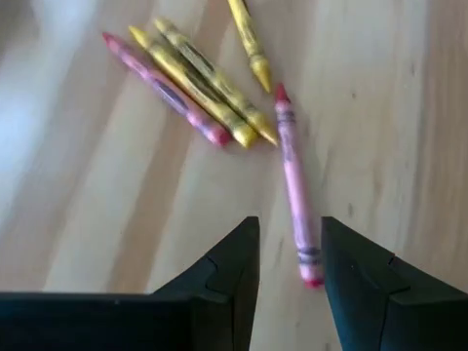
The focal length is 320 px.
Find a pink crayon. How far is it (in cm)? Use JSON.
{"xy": [306, 242], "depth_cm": 13.3}
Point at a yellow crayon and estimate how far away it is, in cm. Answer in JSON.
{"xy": [214, 76], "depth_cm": 15.6}
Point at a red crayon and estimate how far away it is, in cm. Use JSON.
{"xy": [176, 97], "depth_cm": 15.5}
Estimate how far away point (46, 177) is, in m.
0.149
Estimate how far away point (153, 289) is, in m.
0.131
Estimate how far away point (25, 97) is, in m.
0.162
